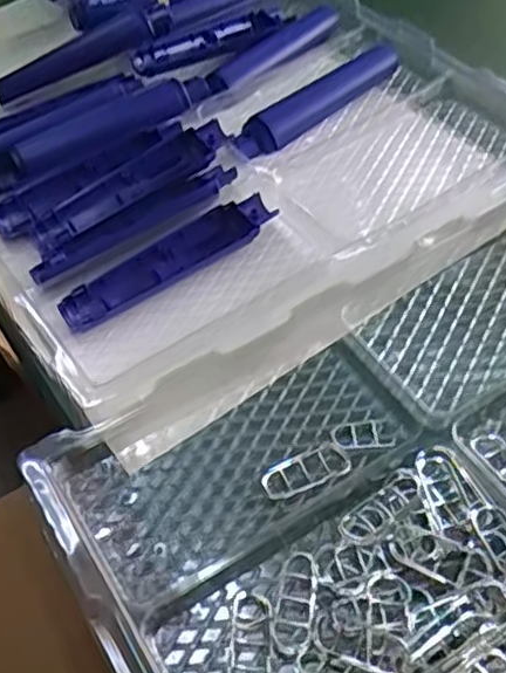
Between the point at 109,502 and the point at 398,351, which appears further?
the point at 398,351

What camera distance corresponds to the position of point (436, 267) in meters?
0.52

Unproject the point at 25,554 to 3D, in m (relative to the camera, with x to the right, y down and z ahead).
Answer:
(-0.175, 0.168, 0.557)

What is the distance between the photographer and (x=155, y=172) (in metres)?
0.58

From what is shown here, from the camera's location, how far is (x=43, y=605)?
55.6 centimetres

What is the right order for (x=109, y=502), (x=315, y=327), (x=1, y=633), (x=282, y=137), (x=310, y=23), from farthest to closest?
1. (x=310, y=23)
2. (x=282, y=137)
3. (x=1, y=633)
4. (x=315, y=327)
5. (x=109, y=502)

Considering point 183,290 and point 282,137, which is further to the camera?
point 282,137

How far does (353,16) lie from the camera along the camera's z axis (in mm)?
717

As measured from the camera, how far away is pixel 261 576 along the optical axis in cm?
38.9

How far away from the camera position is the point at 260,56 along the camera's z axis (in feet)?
2.28

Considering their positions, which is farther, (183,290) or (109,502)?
(183,290)

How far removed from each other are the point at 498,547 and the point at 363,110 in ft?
1.30

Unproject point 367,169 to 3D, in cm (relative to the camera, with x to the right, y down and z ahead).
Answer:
(9.0, -13.1, 59.3)

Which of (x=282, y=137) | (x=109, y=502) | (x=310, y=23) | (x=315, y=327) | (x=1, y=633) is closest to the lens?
(x=109, y=502)

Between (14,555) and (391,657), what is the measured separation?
0.32 m

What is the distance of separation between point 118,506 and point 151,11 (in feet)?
1.53

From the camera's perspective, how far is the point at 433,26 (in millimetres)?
1088

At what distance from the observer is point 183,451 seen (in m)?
0.44

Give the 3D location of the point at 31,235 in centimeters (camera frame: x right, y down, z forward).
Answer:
(-16.5, -7.5, 54.8)

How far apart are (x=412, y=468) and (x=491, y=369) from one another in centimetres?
10.0

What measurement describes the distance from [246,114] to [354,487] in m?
0.36

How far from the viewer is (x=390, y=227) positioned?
0.54 metres

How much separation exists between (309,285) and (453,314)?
0.327ft
